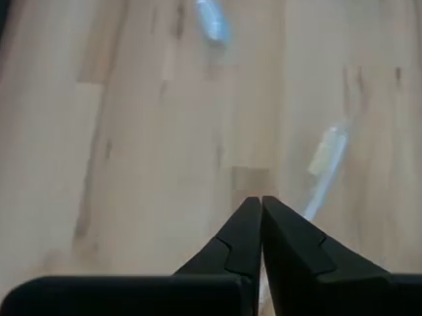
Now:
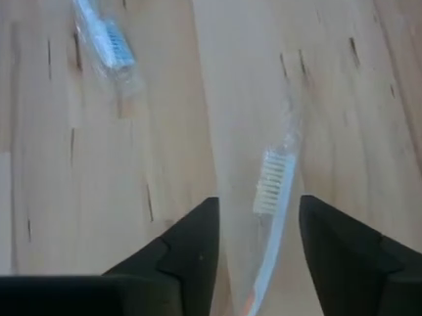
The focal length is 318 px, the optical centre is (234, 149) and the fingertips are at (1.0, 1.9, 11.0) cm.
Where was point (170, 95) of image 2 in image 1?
[254, 73]
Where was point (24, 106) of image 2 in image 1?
[124, 51]
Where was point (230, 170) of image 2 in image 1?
[293, 140]
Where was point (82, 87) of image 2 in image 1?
[179, 49]
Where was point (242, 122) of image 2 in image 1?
[309, 106]
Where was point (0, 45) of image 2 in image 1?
out of view
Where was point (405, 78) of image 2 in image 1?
out of view
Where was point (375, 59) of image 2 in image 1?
[413, 87]
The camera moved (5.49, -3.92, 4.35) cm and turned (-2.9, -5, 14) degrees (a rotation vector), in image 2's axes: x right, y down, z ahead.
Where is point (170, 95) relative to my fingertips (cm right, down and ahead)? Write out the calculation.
Match in image 1: (254, 73)
Lens distortion: small
Corrected for the turn = (254, 73) rotated by (2.9, 5, -14) degrees = (261, 49)
Shift in x = 261 − 170 = 91 px
Pixels from centre = 261 − 234 = 27 px
Depth = (focal length × move right − pixels from centre × move ahead) / shift = (318 × 5.49 − 27 × 4.35) / 91 = (1745.82 − 117.45) / 91 = 1628.37 / 91 = 17.9 cm
Right of the camera = (x − centre x) × depth / focal length = (170 − 234) × 17.9 / 318 = -3.6 cm
Down from the camera = (y − centre y) × depth / focal length = (95 − 149) × 17.9 / 318 = -3.0 cm
From the fingertips = (right, down, depth) − fingertips = (-3.6, -3.0, 17.9) − (1.0, 1.9, 11.0) = (-4.6, -4.9, 6.9) cm
Between the fingers? no
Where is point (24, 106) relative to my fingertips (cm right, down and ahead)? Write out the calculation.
Match in image 1: (124, 51)
Lens distortion: small
Corrected for the turn = (124, 51) rotated by (2.9, 5, -14) degrees = (131, 62)
Shift in x = 131 − 24 = 107 px
Pixels from centre = 131 − 234 = -103 px
Depth = (focal length × move right − pixels from centre × move ahead) / shift = (318 × 5.49 − (-103) × 4.35) / 107 = (1745.82 − (-448.05)) / 107 = 2193.87 / 107 = 20.5 cm
Right of the camera = (x − centre x) × depth / focal length = (24 − 234) × 20.5 / 318 = -13.5 cm
Down from the camera = (y − centre y) × depth / focal length = (106 − 149) × 20.5 / 318 = -2.8 cm
From the fingertips = (right, down, depth) − fingertips = (-13.5, -2.8, 20.5) − (1.0, 1.9, 11.0) = (-14.5, -4.7, 9.5) cm
Between the fingers? no
